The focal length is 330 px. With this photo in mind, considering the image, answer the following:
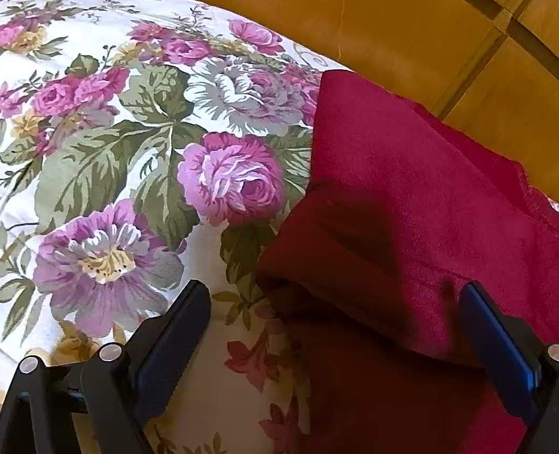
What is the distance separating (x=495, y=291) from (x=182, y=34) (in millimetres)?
257

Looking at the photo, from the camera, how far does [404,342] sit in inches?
4.05

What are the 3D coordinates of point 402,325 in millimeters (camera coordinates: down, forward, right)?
(35, 105, 41)

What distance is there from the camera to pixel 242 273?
127 millimetres

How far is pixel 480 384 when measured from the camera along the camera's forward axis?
0.10 m

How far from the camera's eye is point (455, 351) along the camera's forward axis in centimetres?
10.3

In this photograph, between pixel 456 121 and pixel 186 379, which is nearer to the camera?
pixel 186 379

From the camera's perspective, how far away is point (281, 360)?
11.2 cm

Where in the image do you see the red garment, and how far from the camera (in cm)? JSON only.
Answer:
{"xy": [416, 182], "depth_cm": 14.3}

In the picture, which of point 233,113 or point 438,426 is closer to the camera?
point 438,426

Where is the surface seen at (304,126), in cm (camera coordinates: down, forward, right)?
(-5.8, 18.5, 1.4)

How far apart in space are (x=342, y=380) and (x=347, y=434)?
0.065ft

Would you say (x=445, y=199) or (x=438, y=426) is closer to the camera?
(x=438, y=426)

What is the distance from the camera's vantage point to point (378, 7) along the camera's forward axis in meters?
0.27

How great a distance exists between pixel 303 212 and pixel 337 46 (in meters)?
0.28

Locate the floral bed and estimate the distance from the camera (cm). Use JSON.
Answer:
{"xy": [69, 139], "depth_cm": 12.9}

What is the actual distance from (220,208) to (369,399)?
9.4cm

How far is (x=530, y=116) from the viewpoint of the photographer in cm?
30.0

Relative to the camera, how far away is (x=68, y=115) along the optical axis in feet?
0.44
